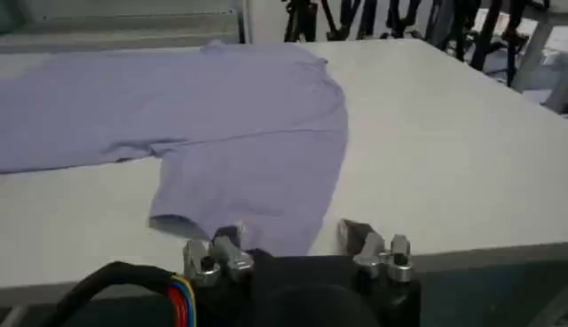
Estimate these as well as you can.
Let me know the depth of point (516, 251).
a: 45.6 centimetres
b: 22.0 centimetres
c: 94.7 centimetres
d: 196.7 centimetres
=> b
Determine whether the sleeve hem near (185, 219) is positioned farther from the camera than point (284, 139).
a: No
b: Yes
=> a
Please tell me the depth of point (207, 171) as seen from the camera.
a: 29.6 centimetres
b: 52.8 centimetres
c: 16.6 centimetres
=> a
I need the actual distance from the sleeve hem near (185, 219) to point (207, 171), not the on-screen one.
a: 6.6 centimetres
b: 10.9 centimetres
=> a
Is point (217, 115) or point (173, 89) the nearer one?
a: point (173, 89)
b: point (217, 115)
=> b
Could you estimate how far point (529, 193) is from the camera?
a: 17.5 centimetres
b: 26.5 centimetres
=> b
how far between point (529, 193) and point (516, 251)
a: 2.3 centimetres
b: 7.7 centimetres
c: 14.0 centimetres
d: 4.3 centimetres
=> b
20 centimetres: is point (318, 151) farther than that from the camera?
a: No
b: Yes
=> b
